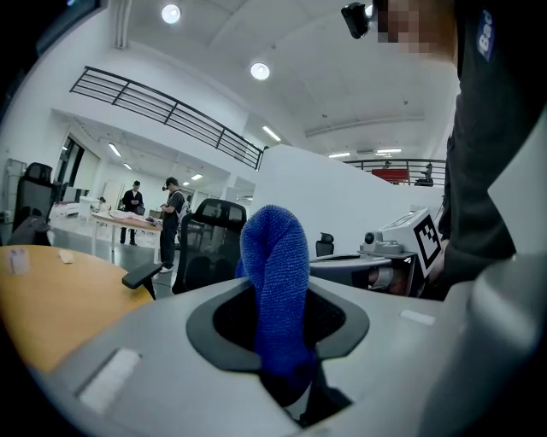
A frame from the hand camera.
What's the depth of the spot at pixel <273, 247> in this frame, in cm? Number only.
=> 8.8
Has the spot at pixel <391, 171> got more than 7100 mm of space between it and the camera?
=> No
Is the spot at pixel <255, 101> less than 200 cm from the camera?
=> No
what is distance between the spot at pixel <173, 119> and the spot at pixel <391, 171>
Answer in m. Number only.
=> 6.000
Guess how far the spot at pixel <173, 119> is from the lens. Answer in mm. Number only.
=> 2239
